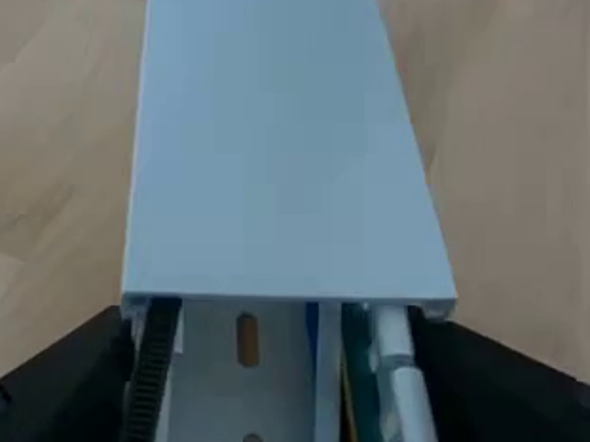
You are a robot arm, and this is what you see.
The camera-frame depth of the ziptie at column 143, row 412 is 0.081m.
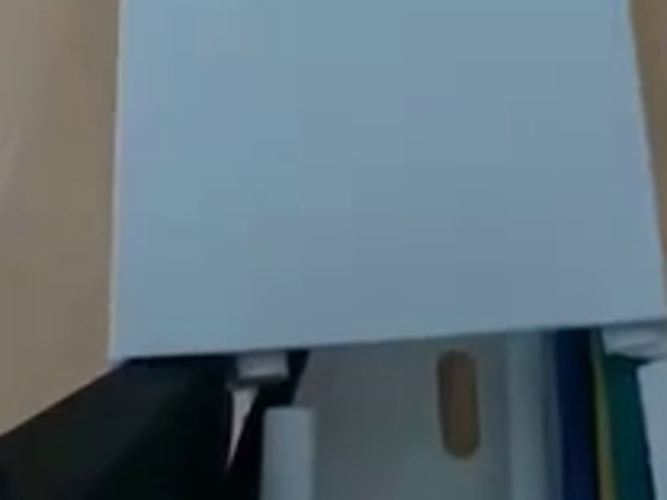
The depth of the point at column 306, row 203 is 0.092m.
